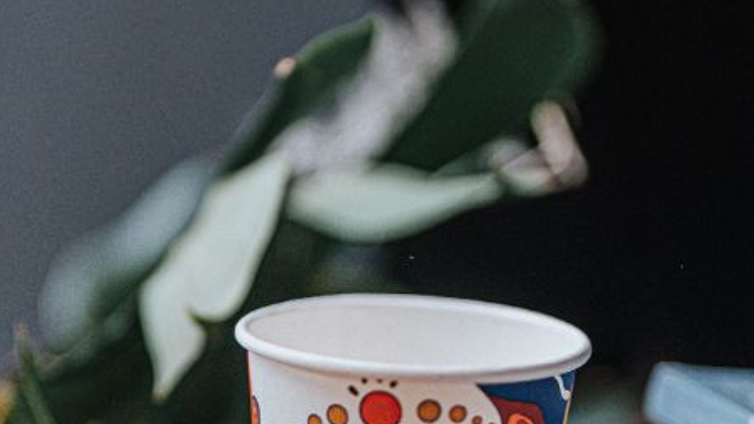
What is the length of the cup rim at its widest or tallest, whichever is longer? Roughly is fine.
Approximately 8 cm.
distance camera the green leaf seen at <210, 267>
Roughly is fine.
Approximately 67 cm.
What is the Euclidean distance between the cup rim seen at <404, 365> and the green leaf seen at <210, 267>? Roughly is fine.
Approximately 9 cm.
